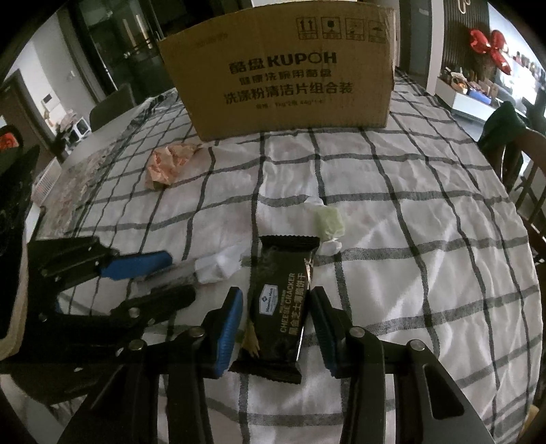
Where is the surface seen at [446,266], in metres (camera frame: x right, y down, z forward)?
(0.123, 0.023, 0.115)

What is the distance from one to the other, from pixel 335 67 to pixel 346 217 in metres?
0.144

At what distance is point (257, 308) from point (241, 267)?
3.5 cm

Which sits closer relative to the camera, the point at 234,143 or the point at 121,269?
the point at 121,269

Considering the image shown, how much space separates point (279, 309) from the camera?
11.6 centimetres

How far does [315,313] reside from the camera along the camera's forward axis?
0.342 ft

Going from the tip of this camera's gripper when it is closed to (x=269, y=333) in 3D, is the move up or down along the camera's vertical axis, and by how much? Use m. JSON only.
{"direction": "down", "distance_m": 0.019}

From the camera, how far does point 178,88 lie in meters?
0.170

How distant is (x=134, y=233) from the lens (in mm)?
185

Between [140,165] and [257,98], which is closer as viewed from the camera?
[257,98]

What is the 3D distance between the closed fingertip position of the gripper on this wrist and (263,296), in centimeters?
1.1

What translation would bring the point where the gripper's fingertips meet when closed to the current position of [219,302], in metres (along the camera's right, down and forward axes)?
(-0.039, 0.009, 0.004)

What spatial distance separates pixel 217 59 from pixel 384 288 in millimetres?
239

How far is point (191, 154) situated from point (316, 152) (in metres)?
0.131

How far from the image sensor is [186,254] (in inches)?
6.23

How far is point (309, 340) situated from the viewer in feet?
0.367

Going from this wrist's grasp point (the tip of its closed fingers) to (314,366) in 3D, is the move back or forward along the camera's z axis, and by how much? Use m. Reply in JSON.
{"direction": "back", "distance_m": 0.026}

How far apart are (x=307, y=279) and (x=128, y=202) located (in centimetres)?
23.8

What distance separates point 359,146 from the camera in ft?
0.626

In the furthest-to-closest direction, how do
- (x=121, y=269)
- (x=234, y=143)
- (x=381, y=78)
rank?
(x=234, y=143)
(x=381, y=78)
(x=121, y=269)

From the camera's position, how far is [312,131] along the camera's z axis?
0.703 feet

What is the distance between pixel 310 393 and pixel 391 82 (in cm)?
26.8

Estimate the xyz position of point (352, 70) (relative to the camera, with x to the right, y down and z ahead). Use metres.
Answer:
(0.072, -0.157, 0.146)

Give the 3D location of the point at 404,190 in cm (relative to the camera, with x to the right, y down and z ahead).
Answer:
(11.0, -3.8, 15.4)

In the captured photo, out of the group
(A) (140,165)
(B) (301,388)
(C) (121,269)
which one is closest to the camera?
(B) (301,388)

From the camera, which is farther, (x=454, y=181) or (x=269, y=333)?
(x=454, y=181)

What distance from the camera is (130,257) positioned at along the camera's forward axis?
0.414ft
